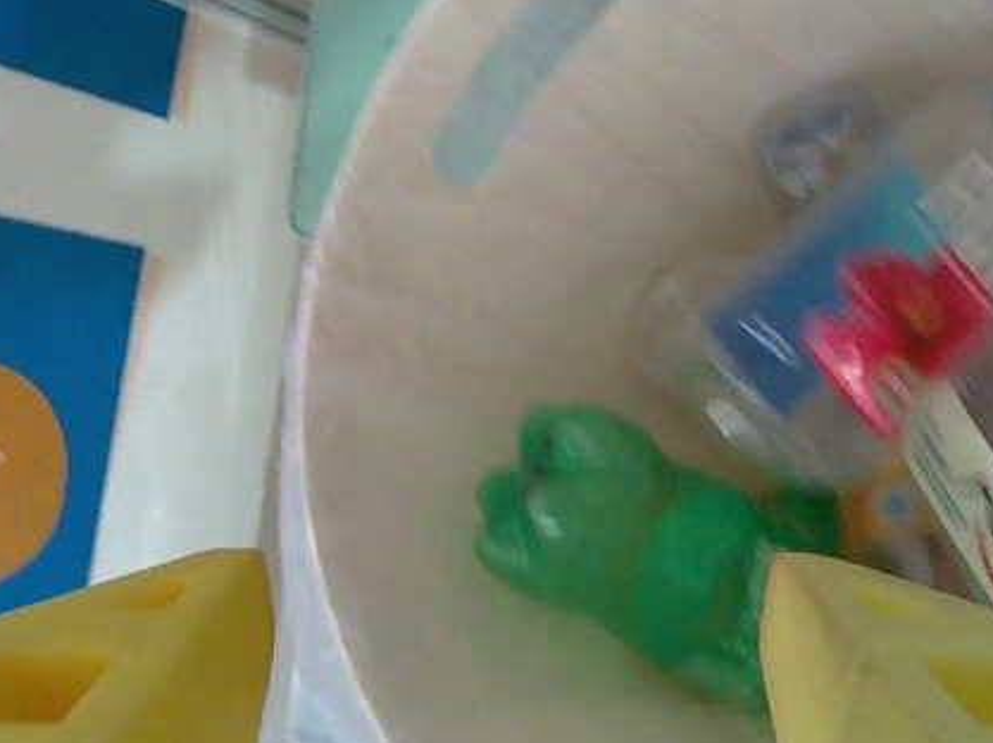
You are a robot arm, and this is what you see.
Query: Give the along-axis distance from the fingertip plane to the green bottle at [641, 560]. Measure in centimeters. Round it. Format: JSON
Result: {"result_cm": 14}
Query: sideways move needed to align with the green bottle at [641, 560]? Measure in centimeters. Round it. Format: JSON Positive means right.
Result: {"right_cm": 4}
